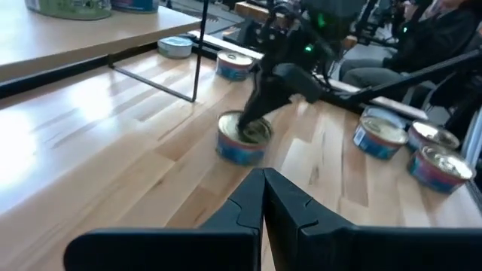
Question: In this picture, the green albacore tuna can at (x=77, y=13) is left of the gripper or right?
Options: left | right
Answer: left

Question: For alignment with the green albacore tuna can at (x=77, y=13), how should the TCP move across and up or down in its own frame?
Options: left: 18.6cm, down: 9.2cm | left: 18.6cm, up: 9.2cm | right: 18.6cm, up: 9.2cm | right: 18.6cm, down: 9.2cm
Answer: left: 18.6cm, up: 9.2cm

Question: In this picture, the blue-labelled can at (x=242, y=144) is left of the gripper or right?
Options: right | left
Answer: left

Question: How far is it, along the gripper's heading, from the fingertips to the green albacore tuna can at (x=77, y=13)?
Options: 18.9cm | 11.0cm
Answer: 18.9cm

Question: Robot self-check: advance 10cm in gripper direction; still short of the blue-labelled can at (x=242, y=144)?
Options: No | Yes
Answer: Yes

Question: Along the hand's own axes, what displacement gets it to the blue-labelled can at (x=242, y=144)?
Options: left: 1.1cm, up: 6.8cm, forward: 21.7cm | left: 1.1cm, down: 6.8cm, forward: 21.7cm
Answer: left: 1.1cm, down: 6.8cm, forward: 21.7cm

